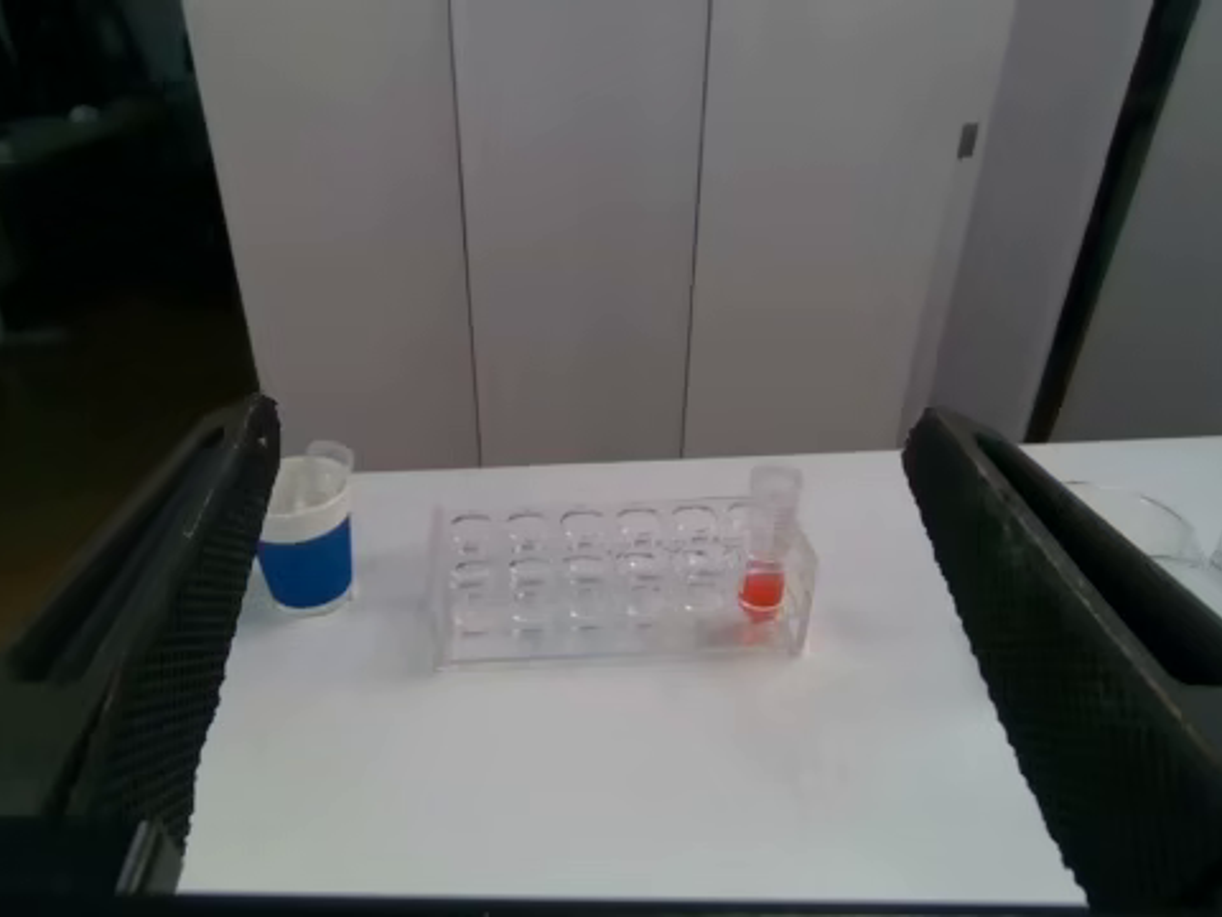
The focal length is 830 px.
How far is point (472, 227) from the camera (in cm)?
139.6
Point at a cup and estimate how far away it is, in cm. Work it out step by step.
Location: (306, 546)
Edge pixels: (305, 449), (305, 612)
Size in pixels = 612 - 449 = 163 px
Actual size ≈ 11.4 cm
Distance from the camera = focal length · actual size / size in pixels = 830 · 11.4 / 163 = 58.0 cm
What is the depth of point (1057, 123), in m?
1.213
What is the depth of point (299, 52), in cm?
112.1
